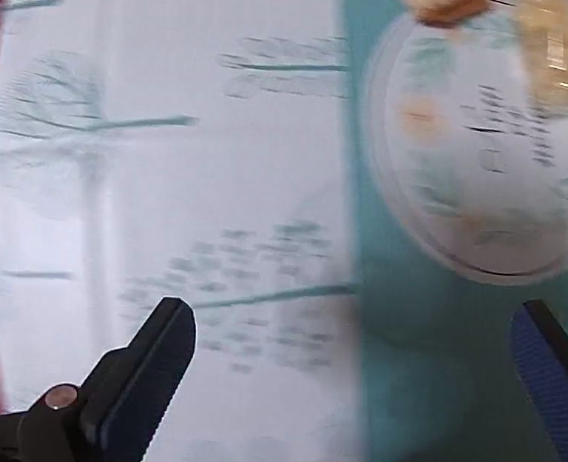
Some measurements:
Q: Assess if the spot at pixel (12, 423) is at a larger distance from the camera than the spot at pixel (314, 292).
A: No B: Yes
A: A: No
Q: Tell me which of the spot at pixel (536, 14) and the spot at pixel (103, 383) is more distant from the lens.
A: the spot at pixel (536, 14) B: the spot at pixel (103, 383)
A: A: the spot at pixel (536, 14)
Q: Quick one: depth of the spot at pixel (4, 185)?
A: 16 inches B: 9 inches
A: B: 9 inches
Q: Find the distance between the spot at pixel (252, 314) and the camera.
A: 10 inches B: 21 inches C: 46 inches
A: A: 10 inches
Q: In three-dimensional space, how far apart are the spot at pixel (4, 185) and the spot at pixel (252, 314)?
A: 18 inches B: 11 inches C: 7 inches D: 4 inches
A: C: 7 inches
